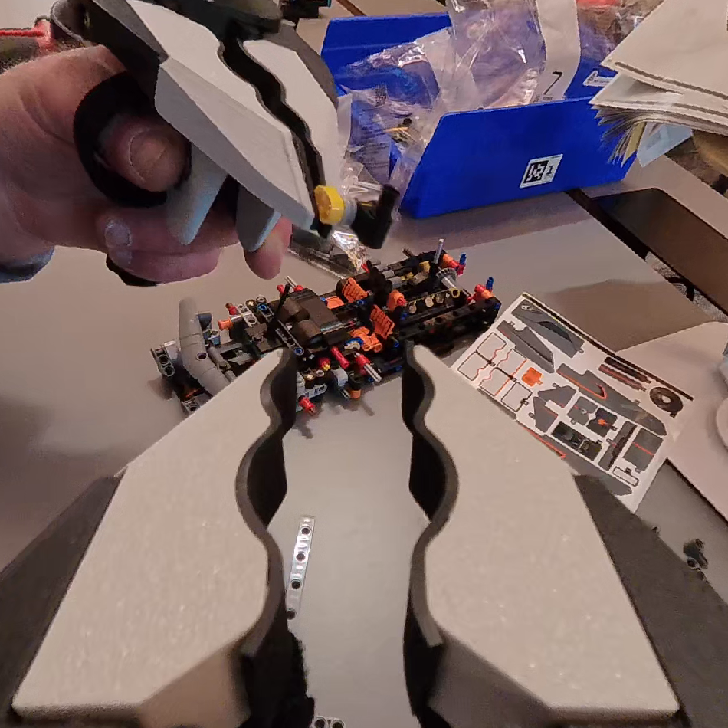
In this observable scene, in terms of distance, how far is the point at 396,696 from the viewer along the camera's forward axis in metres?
0.284

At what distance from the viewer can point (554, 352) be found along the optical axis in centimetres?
46.5

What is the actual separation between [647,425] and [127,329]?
0.370 metres

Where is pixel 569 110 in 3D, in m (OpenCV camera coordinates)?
(0.180, -0.219, 0.565)

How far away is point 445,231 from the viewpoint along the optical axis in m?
0.579

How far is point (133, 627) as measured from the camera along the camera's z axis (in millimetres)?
68

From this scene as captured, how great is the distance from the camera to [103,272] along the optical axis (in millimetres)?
481

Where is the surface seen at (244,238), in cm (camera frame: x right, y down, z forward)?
(-4.6, -4.6, 23.6)

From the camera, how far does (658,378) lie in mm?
462

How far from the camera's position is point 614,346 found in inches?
19.31

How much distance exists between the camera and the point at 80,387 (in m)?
0.396

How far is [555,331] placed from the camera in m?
0.477

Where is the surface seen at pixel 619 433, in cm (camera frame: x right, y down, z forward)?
(17.3, 4.9, 42.2)
